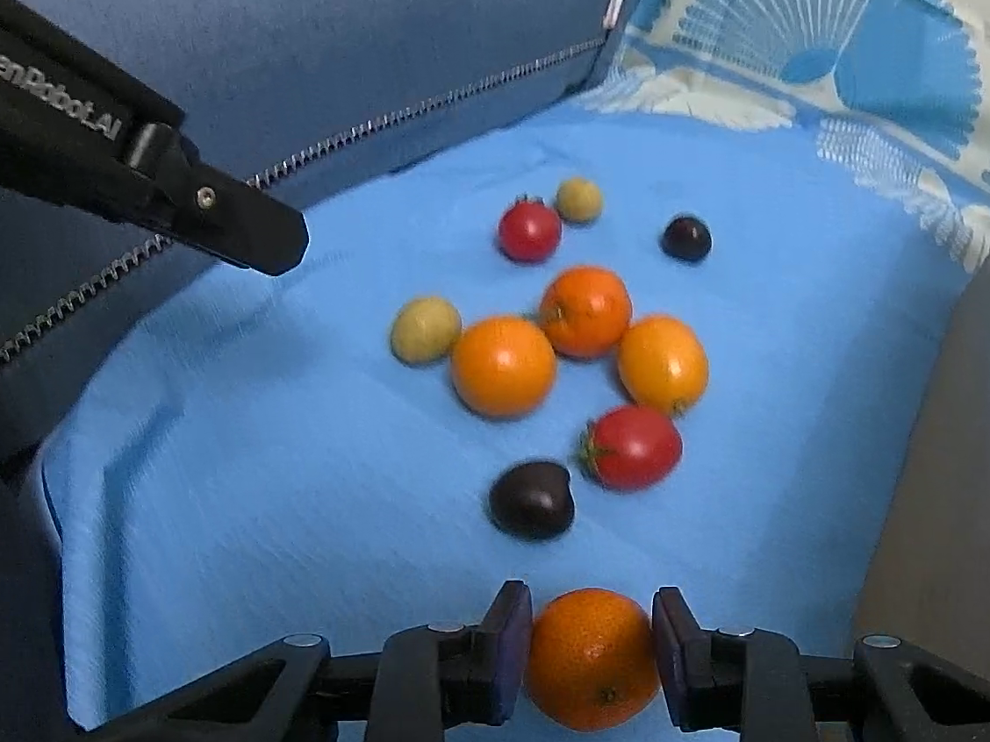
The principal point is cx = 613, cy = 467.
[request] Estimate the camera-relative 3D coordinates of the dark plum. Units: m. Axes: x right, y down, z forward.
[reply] (-0.019, 0.017, 0.206)
